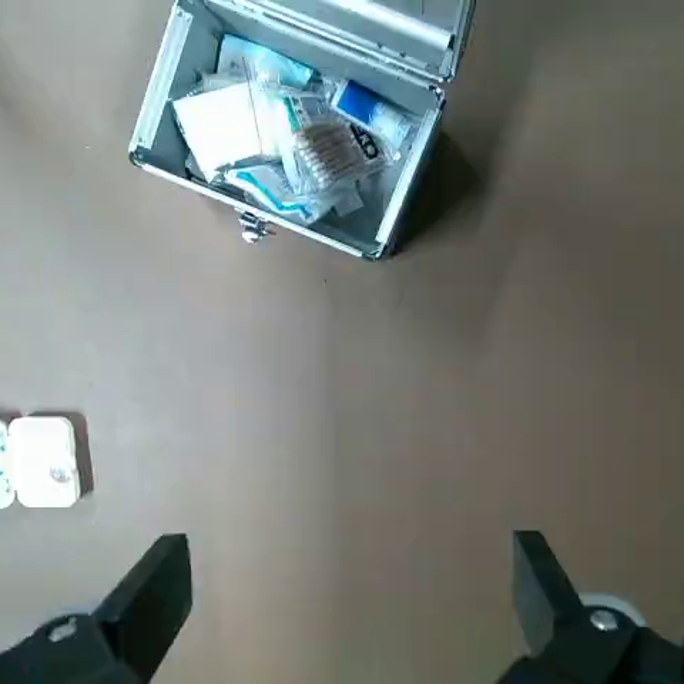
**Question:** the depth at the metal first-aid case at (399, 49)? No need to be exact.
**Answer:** around 46 centimeters

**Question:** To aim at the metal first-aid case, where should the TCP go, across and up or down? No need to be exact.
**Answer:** 2 centimeters to the right / 26 centimeters up

